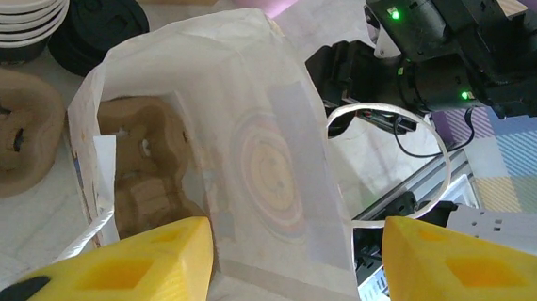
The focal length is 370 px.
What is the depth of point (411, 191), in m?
0.672
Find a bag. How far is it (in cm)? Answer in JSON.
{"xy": [235, 81], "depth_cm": 30.7}
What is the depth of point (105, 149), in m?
0.207
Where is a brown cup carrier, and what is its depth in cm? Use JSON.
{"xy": [30, 105], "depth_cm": 32.9}
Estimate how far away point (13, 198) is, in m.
0.349
